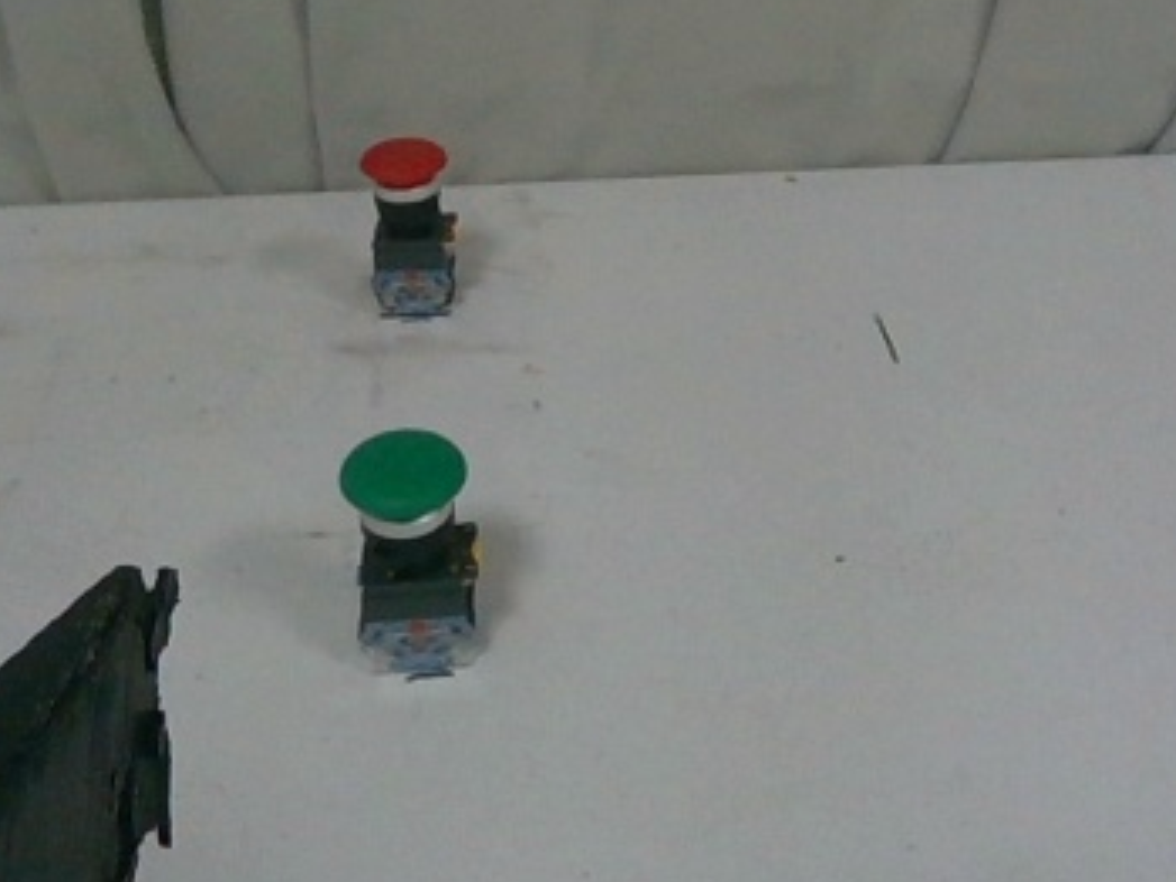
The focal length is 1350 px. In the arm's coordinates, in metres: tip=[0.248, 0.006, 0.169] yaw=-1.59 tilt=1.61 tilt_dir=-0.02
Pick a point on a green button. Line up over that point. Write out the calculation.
Green button: pixel (409, 540)
Spot straight below the gripper: below the image
Offset right in the image ≈ -0.057 m
Offset up in the image ≈ 0.245 m
Image right, in the arm's axes = (cos(yaw), sin(yaw)) = (cos(-1.59), sin(-1.59)) = (-0.019, -1.000)
Image up, in the arm's axes = (-sin(yaw), cos(yaw)) = (1.000, -0.019)
Move = offset right × image right + offset up × image up = -0.057 × (-0.019, -1.000) + 0.245 × (1.000, -0.019) = (0.246, 0.052) m
Target = tip + move = (0.248, 0.006) + (0.246, 0.052) = (0.494, 0.058) m
Length of the move = √(0.246² + 0.052²) = 0.251 m
Already lined up (within 0.02 m)? 0.251 ≥ 0.02, so no
